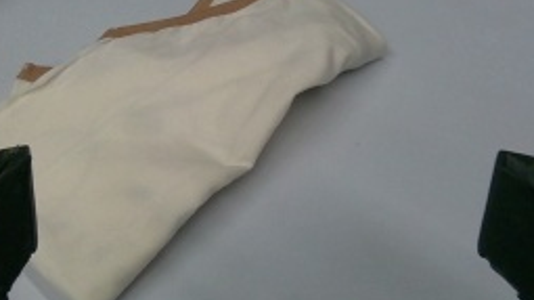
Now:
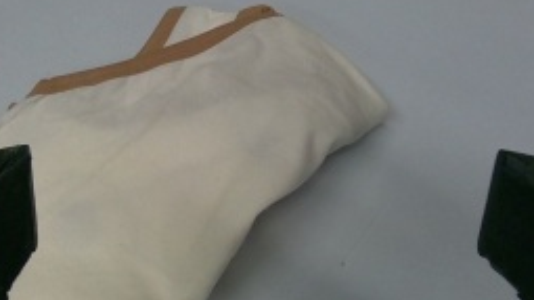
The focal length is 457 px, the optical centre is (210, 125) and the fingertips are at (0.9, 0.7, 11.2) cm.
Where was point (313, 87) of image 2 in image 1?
[330, 22]
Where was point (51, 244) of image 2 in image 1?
[124, 133]
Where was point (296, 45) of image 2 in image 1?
[315, 0]
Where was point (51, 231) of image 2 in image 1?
[124, 126]
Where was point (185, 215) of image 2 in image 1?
[235, 107]
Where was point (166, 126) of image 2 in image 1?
[216, 54]
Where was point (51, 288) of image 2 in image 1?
[129, 159]
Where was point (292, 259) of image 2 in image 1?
[317, 142]
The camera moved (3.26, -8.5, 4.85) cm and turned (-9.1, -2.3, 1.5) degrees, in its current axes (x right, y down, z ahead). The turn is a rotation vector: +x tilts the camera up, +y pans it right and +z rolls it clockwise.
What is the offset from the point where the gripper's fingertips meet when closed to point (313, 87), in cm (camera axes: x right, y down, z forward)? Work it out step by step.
In image 1: (330, 22)
Lens distortion: small
With the camera's turn undone = (330, 22) rotated by (9.1, 2.3, -1.5) degrees = (353, -63)
Parallax in y = -63 - 87 = -150 px
Pixels from centre = -63 - 125 = -188 px
Depth = (focal length × move down - pixels from centre × move ahead) / parallax = (457 × (-8.5) - (-188) × 4.85) / (-150) = (-3884.5 - (-911.8)) / (-150) = -2972.7 / (-150) = 19.8 cm
Right of the camera = (x - centre x) × depth / focal length = (313 - 210) × 19.8 / 457 = 4.5 cm
Down from the camera = (y - centre y) × depth / focal length = (87 - 125) × 19.8 / 457 = -1.6 cm
Offset = (right, down, depth) - fingertips = (4.5, -1.6, 19.8) - (0.9, 0.7, 11.2) = (3.6, -2.3, 8.6) cm
Between the fingers? no
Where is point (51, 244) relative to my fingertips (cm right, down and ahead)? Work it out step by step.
In image 1: (124, 133)
Lens distortion: small
With the camera's turn undone = (124, 133) rotated by (9.1, 2.3, -1.5) degrees = (141, 62)
Parallax in y = 62 - 244 = -182 px
Pixels from centre = 62 - 125 = -63 px
Depth = (focal length × move down - pixels from centre × move ahead) / parallax = (457 × (-8.5) - (-63) × 4.85) / (-182) = (-3884.5 - (-305.55)) / (-182) = -3578.95 / (-182) = 19.7 cm
Right of the camera = (x - centre x) × depth / focal length = (51 - 210) × 19.7 / 457 = -6.9 cm
Down from the camera = (y - centre y) × depth / focal length = (244 - 125) × 19.7 / 457 = 5.1 cm
Offset = (right, down, depth) - fingertips = (-6.9, 5.1, 19.7) - (0.9, 0.7, 11.2) = (-7.8, 4.4, 8.5) cm
Between the fingers? no
